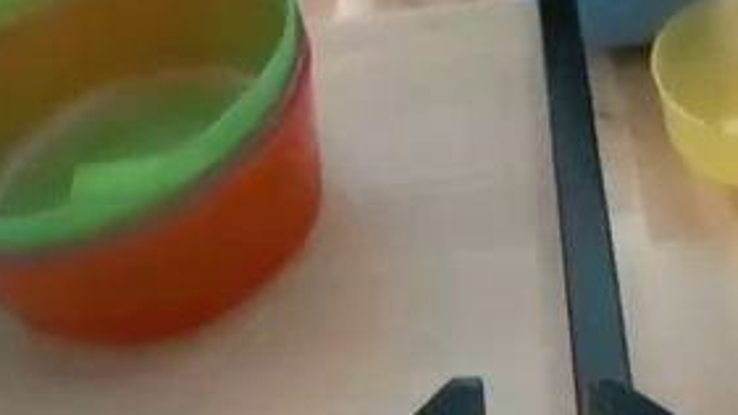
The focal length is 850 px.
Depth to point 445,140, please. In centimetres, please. It's 26.0 centimetres away.
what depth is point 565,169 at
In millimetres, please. Maybe 194 millimetres.
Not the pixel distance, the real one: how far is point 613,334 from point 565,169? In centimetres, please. approx 4.6 centimetres
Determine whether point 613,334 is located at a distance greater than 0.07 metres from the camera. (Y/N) Y.
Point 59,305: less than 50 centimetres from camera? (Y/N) Y.
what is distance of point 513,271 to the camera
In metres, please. Close to 0.220 metres.
